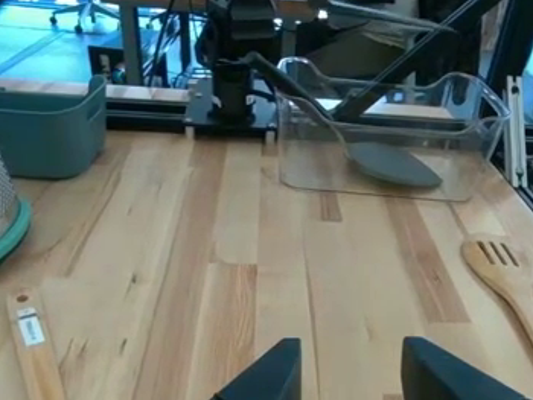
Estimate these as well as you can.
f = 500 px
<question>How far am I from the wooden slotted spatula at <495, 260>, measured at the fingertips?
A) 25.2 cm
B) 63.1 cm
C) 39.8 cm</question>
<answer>C)</answer>
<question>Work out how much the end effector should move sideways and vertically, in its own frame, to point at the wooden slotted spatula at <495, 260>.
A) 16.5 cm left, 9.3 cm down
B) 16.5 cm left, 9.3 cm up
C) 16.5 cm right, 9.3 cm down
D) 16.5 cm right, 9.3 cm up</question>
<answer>C)</answer>
